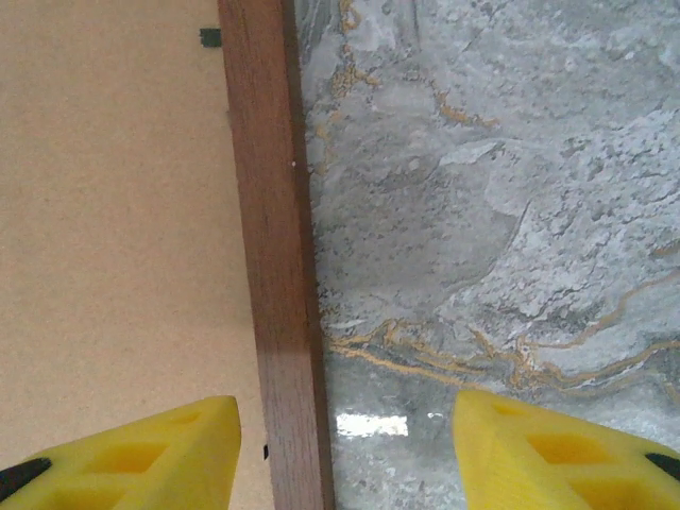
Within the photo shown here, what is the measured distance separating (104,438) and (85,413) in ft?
0.26

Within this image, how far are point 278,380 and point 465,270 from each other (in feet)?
0.20

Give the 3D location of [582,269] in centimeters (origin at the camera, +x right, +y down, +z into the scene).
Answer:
(6.5, 0.4, 11.1)

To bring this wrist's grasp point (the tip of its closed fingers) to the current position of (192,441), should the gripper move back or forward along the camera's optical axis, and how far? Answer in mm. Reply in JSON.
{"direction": "back", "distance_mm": 24}

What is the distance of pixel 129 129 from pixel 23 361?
3.34 inches

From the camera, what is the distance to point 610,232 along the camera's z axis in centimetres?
10.8

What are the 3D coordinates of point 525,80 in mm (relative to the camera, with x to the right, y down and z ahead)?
(46, -44, 103)

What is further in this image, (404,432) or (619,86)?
(404,432)

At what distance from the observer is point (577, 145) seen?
0.10 metres

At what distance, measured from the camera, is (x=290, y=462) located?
12.1 cm

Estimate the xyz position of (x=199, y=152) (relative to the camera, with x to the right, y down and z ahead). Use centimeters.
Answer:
(-3.9, -2.9, 11.5)

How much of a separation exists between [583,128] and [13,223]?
16.4 centimetres

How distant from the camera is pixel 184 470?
0.07 m

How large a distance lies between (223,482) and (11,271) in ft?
0.33

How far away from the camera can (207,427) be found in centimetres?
7.6

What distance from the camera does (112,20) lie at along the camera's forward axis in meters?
0.11

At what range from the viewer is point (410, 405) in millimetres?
124

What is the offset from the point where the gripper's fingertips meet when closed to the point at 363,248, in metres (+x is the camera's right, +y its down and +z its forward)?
(0.005, -0.037, 0.023)

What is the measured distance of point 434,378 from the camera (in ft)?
0.40

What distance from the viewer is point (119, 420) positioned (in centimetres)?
13.4

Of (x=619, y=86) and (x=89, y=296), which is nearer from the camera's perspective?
(x=619, y=86)

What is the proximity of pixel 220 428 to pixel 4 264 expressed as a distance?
0.10 metres

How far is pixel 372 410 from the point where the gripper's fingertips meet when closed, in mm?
36

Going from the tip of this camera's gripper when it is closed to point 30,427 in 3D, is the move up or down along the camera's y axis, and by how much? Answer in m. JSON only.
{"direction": "down", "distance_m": 0.023}
